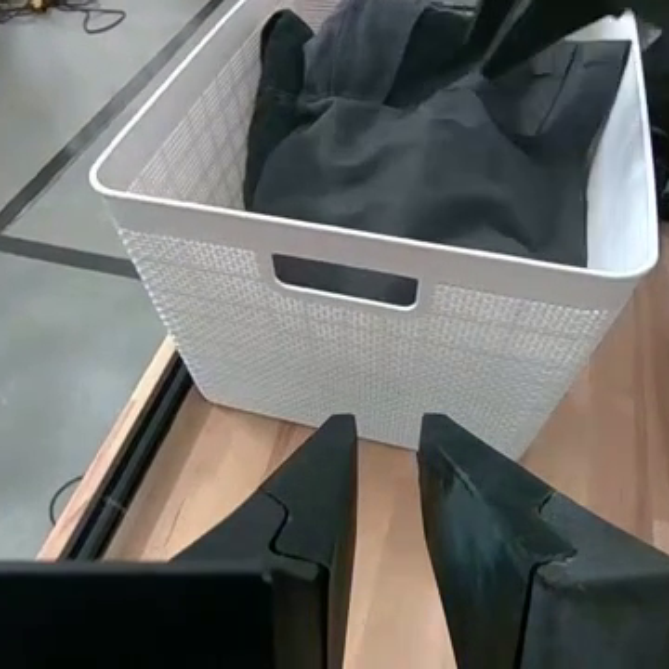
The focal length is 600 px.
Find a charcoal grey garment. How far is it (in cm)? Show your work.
Position in the image: (432, 157)
Opposite edges: (297, 97), (589, 155)
Apparent size = sqrt((589 - 297)**2 + (155 - 97)**2) = 298 px
Physical size ~ 22.4 cm
Distance from the camera = focal length * physical size / apparent size = 600 * 22.4 / 298 = 45.1 cm
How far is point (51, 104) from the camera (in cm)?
258.4
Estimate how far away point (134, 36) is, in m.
2.978
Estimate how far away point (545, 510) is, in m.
0.069
